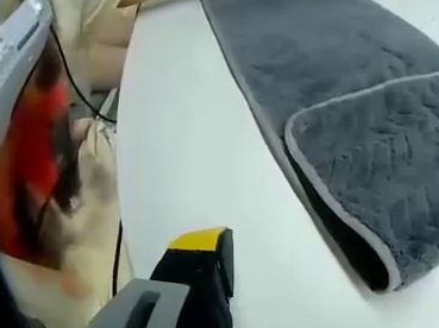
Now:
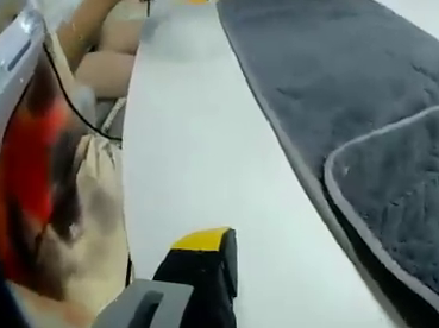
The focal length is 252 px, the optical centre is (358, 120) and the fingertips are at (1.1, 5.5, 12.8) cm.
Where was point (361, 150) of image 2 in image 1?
[320, 113]
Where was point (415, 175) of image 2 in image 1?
[367, 135]
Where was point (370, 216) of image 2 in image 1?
[321, 166]
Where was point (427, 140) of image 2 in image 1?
[383, 108]
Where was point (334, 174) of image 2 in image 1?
[293, 132]
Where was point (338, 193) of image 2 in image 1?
[295, 148]
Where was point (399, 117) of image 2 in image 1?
[359, 88]
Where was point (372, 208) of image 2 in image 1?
[324, 160]
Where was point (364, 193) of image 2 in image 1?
[318, 148]
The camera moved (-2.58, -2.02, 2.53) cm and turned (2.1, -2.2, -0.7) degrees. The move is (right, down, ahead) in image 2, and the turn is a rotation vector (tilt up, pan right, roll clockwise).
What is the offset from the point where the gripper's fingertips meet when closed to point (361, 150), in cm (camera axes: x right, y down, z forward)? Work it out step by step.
Same point in image 1: (320, 113)
Lens distortion: small
With the camera's turn undone = (320, 113) rotated by (-2.1, 2.2, 0.7) degrees = (330, 122)
Parallax in x = 330 - 361 = -31 px
Pixels from centre = 330 - 358 = -28 px
Depth = (focal length × move right - pixels from centre × move ahead) / parallax = (252 × (-2.58) - (-28) × 2.53) / (-31) = (-650.16 - (-70.84)) / (-31) = -579.32 / (-31) = 18.7 cm
Right of the camera = (x - centre x) × depth / focal length = (361 - 358) × 18.7 / 252 = 0.2 cm
Down from the camera = (y - centre y) × depth / focal length = (150 - 120) × 18.7 / 252 = 2.2 cm
Offset = (right, down, depth) - fingertips = (0.2, 2.2, 18.7) - (1.1, 5.5, 12.8) = (-0.9, -3.3, 5.9) cm
Is that point where the fingertips would close? no
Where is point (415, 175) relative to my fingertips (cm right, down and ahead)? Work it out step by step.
Same point in image 1: (367, 135)
Lens distortion: too large to triangulate
Depth by eye ≈ 17.4 cm
Right of the camera ≈ 4.1 cm
Down from the camera ≈ 3.9 cm
Offset = (right, down, depth) - fingertips = (4.1, 3.9, 17.4) - (1.1, 5.5, 12.8) = (3.0, -1.6, 4.6) cm
Is that point where the fingertips would close? no
